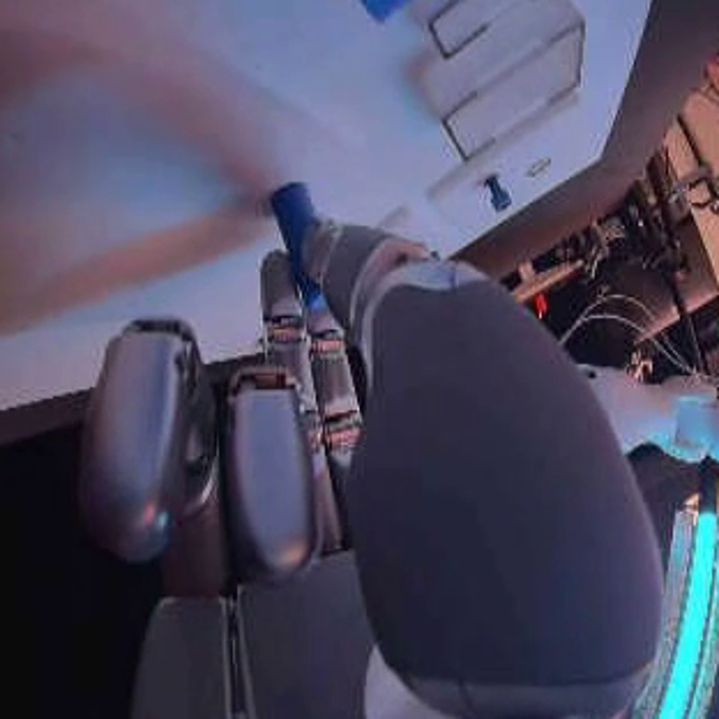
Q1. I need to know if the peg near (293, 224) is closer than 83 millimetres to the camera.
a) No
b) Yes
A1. a) No

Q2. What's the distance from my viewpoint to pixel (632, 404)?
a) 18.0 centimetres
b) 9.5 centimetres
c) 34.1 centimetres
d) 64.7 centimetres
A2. c) 34.1 centimetres

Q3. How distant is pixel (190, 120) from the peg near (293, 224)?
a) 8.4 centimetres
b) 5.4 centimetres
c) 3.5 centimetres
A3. b) 5.4 centimetres

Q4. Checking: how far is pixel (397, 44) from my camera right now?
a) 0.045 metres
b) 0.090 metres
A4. b) 0.090 metres

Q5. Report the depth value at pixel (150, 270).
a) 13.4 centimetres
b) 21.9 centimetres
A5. a) 13.4 centimetres

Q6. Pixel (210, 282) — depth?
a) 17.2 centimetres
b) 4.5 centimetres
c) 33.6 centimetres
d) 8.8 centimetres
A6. a) 17.2 centimetres

